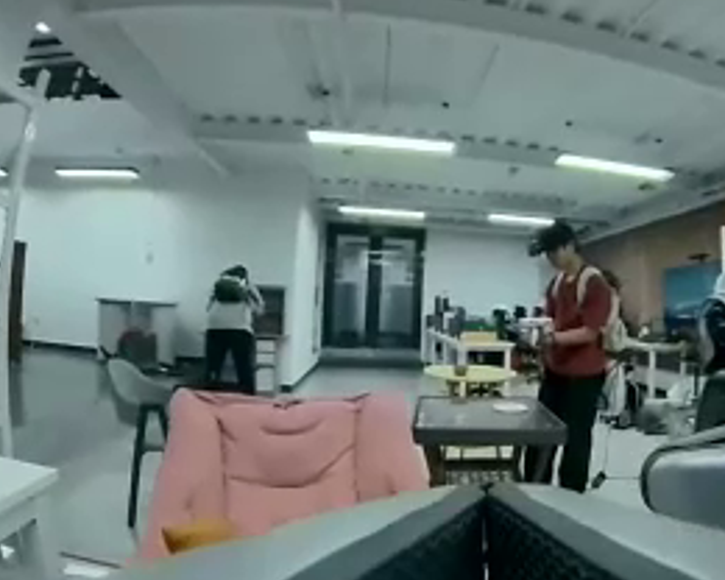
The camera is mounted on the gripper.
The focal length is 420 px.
The surface at (294, 87) has a depth from the camera of 3.8 metres.
Between the surface at (595, 4) and the surface at (280, 316), the nearer to the camera turns out to be the surface at (595, 4).
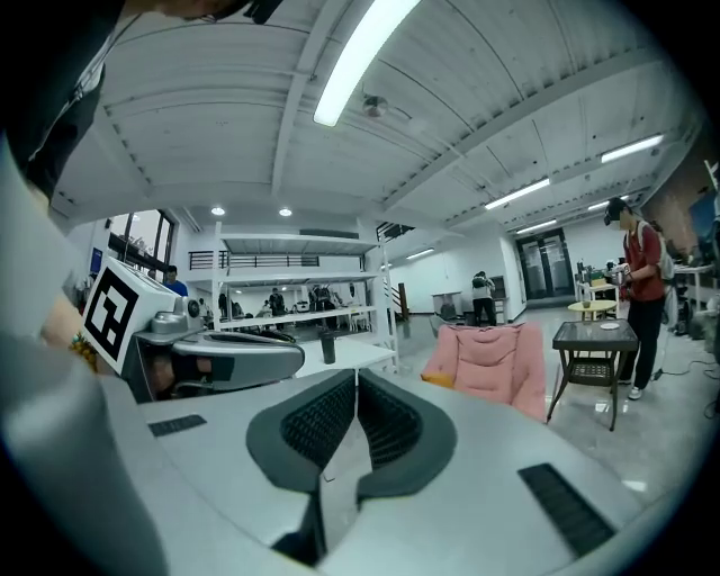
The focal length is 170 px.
The surface at (322, 173) has a depth from the camera of 2.3 metres.
Between the surface at (281, 186) and the surface at (329, 348), the nearer to the camera turns out to be the surface at (329, 348).
